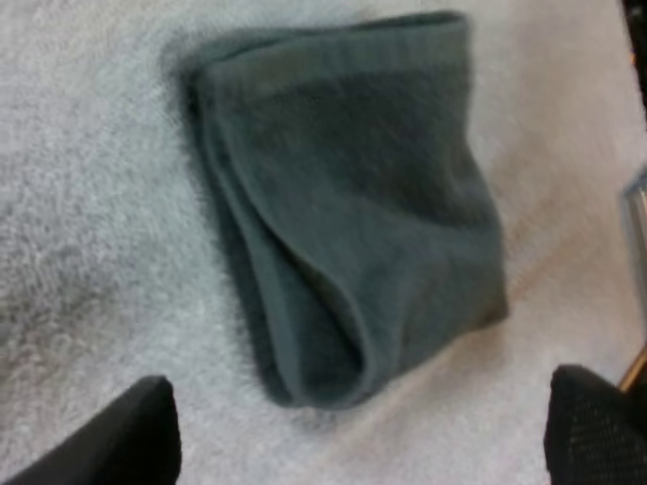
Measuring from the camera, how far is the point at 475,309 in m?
0.275

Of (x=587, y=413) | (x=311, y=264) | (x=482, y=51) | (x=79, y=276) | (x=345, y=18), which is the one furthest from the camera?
(x=482, y=51)

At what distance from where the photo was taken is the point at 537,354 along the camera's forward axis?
0.377 meters

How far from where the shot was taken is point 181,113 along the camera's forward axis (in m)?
0.219

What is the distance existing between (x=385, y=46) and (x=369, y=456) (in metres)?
0.173

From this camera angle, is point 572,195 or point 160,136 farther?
point 572,195

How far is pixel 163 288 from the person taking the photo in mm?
209

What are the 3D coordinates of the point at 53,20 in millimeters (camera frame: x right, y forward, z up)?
(-88, 191, 72)

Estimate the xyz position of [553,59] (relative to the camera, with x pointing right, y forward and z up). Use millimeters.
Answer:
(144, 413, 130)

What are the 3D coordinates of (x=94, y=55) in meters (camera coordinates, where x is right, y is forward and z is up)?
(-0.078, 0.199, 0.064)

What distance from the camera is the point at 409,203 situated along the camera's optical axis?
0.261 metres

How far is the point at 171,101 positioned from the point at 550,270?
270 mm

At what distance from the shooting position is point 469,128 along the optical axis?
340 mm

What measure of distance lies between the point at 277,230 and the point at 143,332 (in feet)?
0.189

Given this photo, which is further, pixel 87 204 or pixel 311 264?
pixel 311 264

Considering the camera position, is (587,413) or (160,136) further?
(160,136)

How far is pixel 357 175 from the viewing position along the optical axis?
24.6 cm

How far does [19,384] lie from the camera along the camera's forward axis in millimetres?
176

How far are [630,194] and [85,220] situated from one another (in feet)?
1.377

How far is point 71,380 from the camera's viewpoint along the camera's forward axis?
18.6cm

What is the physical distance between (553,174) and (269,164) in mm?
245

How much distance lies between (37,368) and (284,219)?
0.093 m

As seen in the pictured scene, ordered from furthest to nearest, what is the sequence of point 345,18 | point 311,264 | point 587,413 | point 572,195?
1. point 572,195
2. point 345,18
3. point 311,264
4. point 587,413
